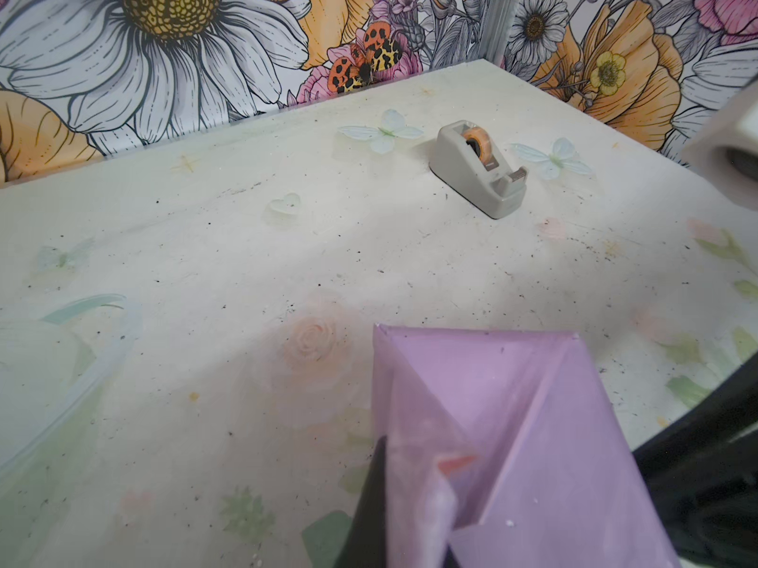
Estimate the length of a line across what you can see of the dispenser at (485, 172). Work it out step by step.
Physical span ≈ 12.4 cm
Edges: (437, 134), (522, 202)
Apparent span = √((522 - 437)² + (202 - 134)²) = 109 px
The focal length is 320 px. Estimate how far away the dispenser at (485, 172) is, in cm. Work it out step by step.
Depth = focal length × physical span / apparent span = 320 × 12.4 / 109 = 36.4 cm
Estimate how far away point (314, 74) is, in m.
0.50
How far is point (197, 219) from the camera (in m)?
0.33
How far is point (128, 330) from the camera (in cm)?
25.1
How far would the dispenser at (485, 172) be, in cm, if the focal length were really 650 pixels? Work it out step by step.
Depth = focal length × physical span / apparent span = 650 × 12.4 / 109 = 73.9 cm
